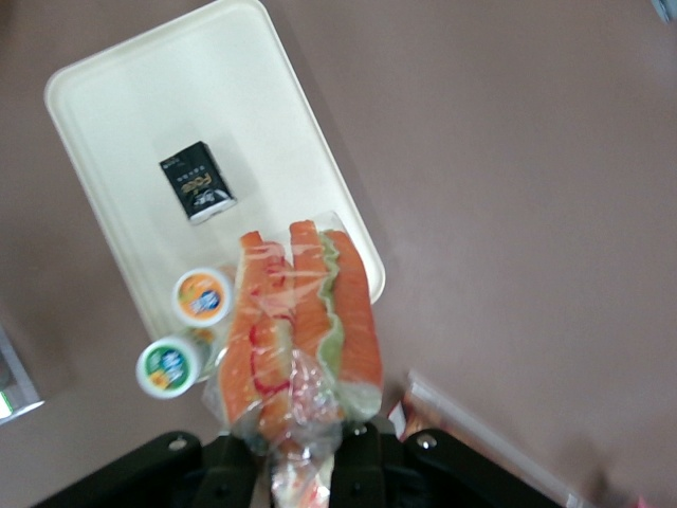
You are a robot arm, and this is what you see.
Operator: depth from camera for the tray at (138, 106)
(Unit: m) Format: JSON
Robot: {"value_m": 0.457}
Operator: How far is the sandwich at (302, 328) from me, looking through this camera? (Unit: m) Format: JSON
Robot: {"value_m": 0.120}
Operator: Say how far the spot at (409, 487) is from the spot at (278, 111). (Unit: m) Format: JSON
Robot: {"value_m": 0.430}
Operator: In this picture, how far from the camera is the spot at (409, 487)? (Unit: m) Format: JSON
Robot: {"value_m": 0.099}
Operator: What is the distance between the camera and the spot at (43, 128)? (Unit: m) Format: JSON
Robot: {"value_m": 0.456}
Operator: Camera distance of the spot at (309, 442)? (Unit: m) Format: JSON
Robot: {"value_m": 0.109}
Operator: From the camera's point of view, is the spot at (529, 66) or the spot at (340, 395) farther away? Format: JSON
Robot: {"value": "spot at (529, 66)"}
